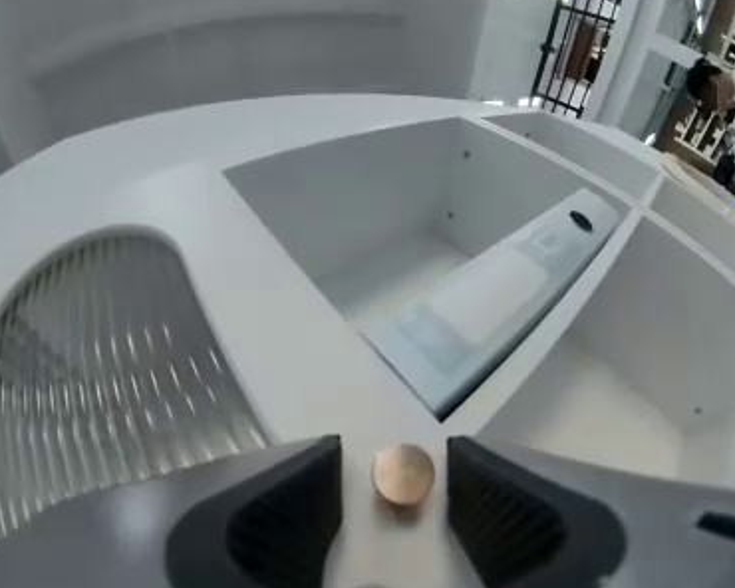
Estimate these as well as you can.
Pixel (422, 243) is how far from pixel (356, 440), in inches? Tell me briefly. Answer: Estimated: 19.7 inches.
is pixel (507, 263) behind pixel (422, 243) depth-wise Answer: No
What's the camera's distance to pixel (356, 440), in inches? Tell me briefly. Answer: Estimated at 4.7 inches.
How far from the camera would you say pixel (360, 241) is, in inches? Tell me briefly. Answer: About 18.9 inches from the camera.
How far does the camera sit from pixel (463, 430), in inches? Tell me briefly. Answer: 5.0 inches from the camera.
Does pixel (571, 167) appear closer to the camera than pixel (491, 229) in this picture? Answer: Yes
